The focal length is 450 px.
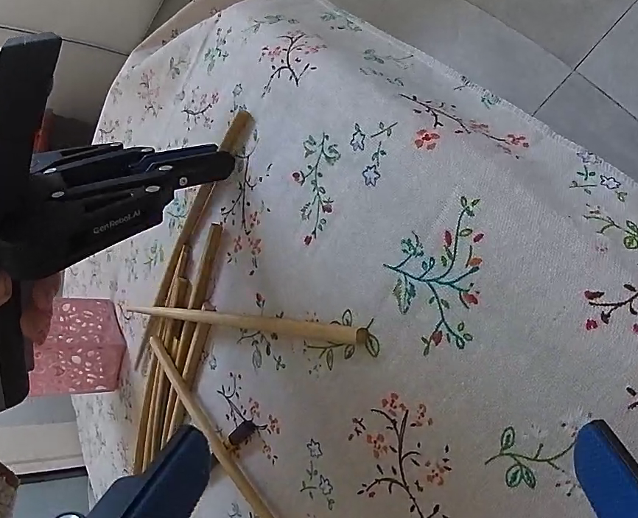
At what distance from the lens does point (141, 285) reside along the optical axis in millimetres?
375

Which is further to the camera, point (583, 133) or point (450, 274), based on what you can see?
point (583, 133)

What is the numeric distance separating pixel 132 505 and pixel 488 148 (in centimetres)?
16.3

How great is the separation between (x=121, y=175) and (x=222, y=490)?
0.20 metres

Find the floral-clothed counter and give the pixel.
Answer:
(548, 274)

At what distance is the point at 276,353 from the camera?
228 millimetres

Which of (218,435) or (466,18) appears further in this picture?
(466,18)

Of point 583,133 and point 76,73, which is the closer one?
point 583,133

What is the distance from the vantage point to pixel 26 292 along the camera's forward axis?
0.746 feet

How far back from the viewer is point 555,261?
130mm

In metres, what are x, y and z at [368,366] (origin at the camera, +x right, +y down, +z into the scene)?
(0.020, 0.044, 0.183)

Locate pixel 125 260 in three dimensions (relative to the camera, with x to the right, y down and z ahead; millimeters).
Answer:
(-187, -2, 411)

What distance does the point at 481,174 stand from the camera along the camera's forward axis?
0.503 feet

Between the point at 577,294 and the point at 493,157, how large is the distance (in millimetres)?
62

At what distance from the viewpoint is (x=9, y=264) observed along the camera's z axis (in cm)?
18.6

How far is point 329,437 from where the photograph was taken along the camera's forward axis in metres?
0.20

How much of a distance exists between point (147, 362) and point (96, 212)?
7.72 inches

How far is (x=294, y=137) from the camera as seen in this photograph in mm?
232
